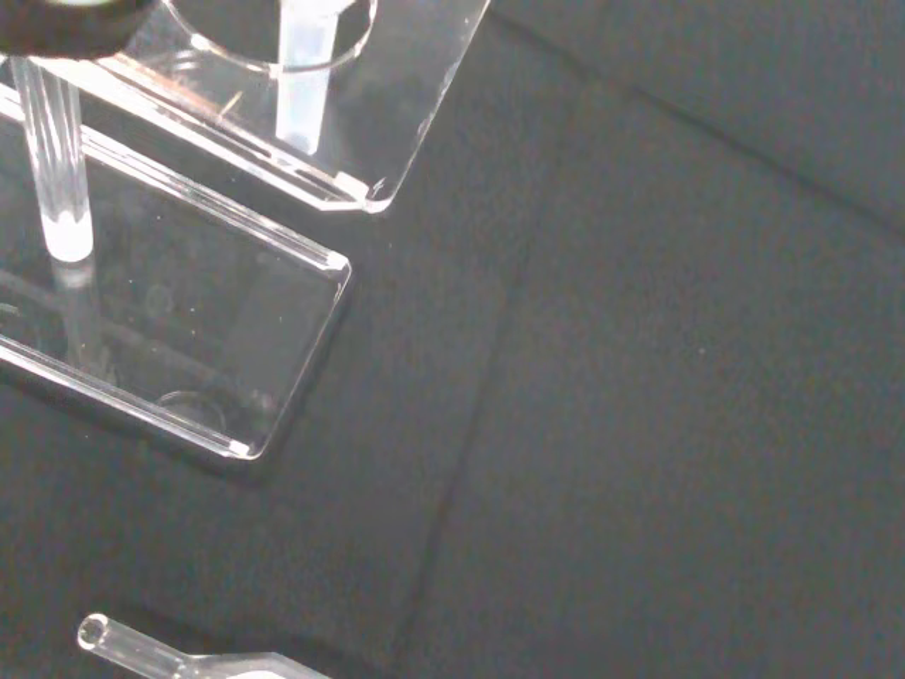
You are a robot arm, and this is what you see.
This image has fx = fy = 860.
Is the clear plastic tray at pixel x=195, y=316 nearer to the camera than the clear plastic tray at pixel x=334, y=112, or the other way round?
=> clear plastic tray at pixel x=334, y=112
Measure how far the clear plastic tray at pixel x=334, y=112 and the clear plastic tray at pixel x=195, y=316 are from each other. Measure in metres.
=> 0.187
